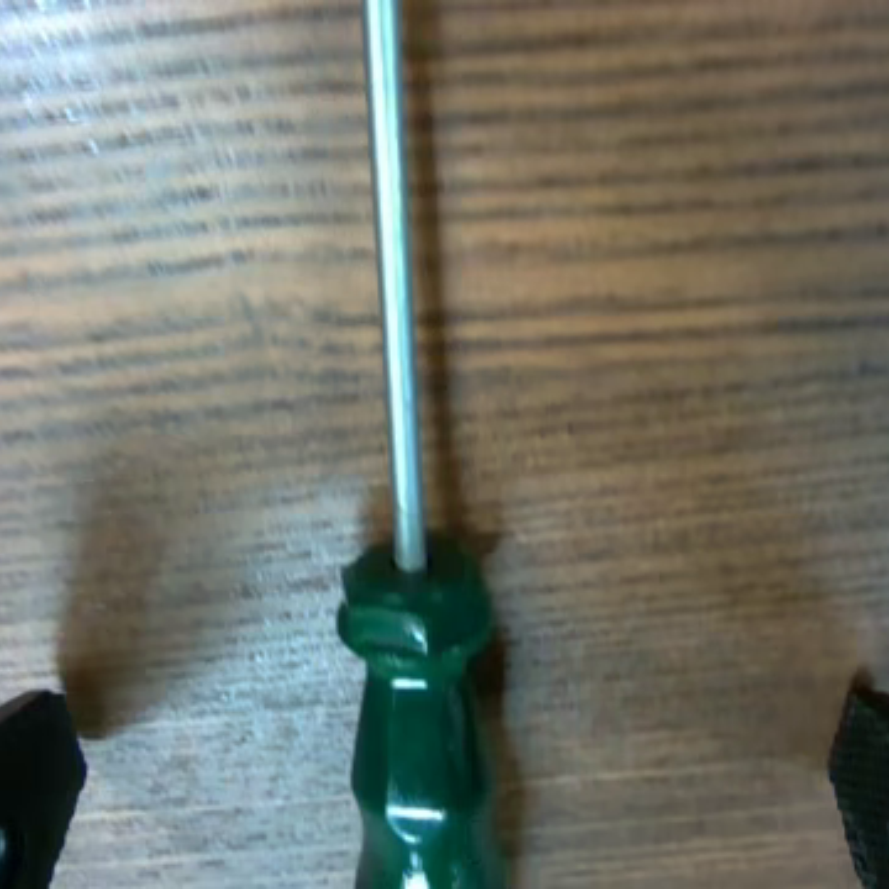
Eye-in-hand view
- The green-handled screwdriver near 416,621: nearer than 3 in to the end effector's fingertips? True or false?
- true
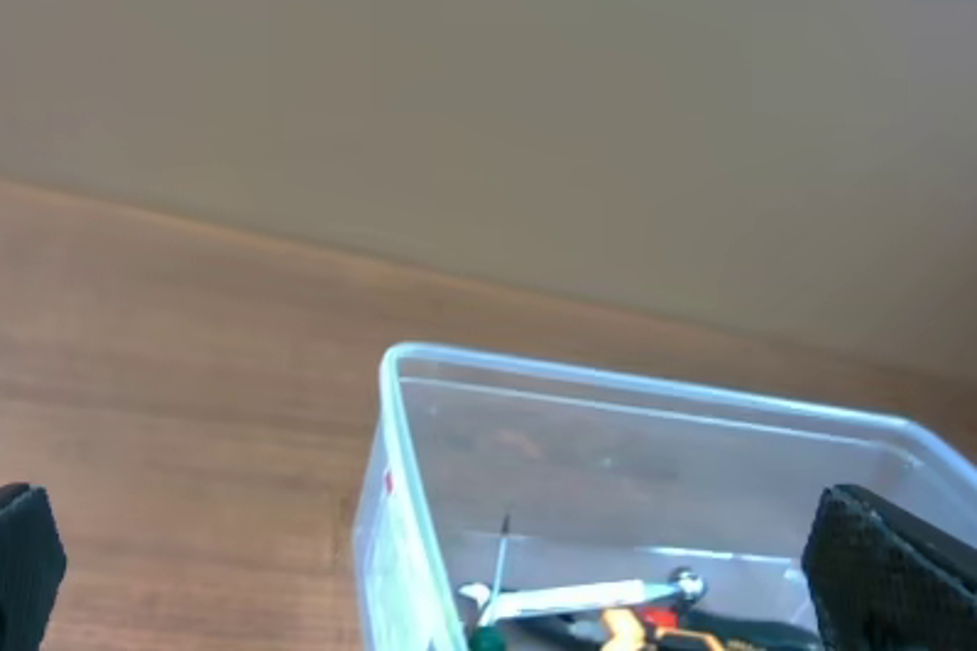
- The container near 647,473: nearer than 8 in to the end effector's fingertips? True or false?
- false
